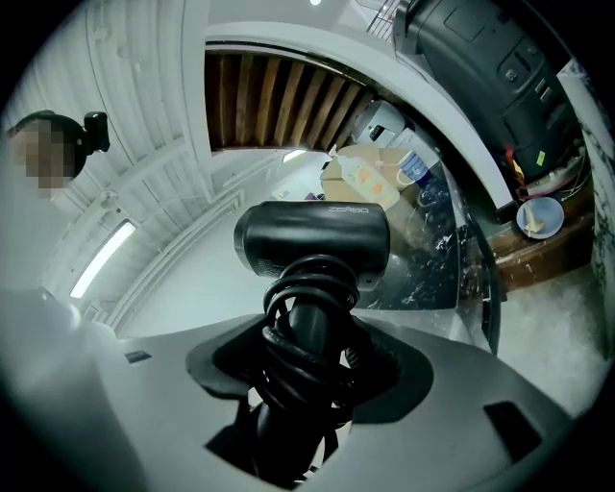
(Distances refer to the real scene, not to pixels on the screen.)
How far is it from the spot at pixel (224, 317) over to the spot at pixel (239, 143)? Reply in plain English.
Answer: A straight line from the spot at pixel (224, 317) to the spot at pixel (239, 143) would be 2708 millimetres long.
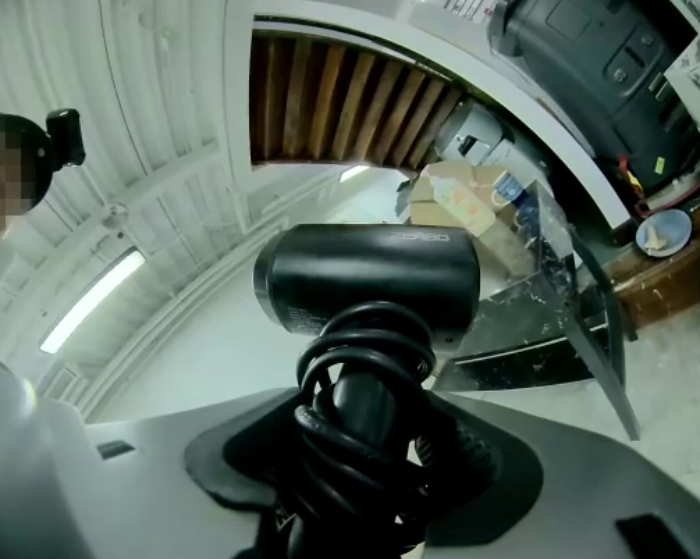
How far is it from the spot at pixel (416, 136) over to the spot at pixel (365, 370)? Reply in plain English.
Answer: A straight line from the spot at pixel (416, 136) to the spot at pixel (365, 370) would be 3093 millimetres long.
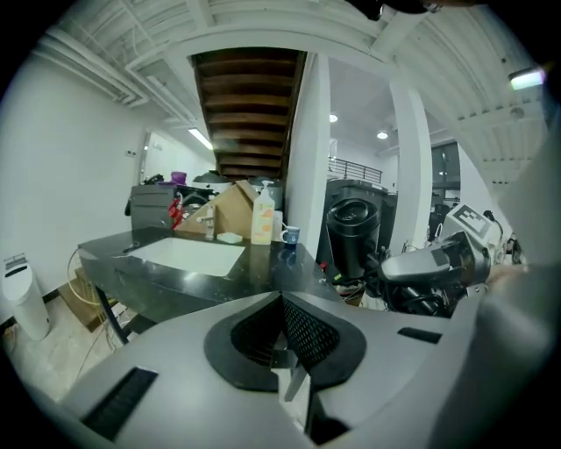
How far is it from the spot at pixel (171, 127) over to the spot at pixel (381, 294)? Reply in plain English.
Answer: A straight line from the spot at pixel (171, 127) to the spot at pixel (381, 294) would be 3874 millimetres long.
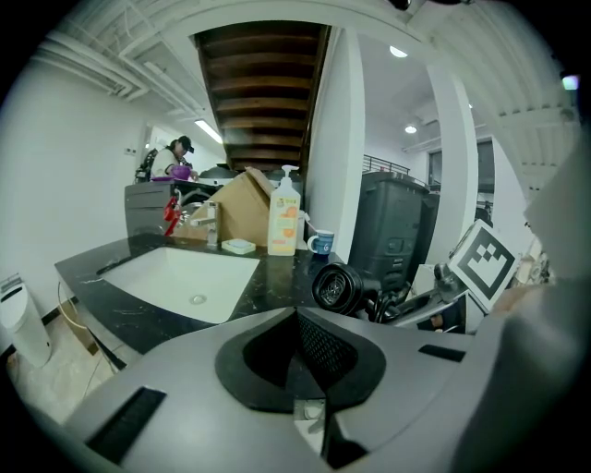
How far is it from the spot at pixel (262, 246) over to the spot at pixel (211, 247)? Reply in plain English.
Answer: A straight line from the spot at pixel (262, 246) to the spot at pixel (211, 247) would be 206 millimetres long.
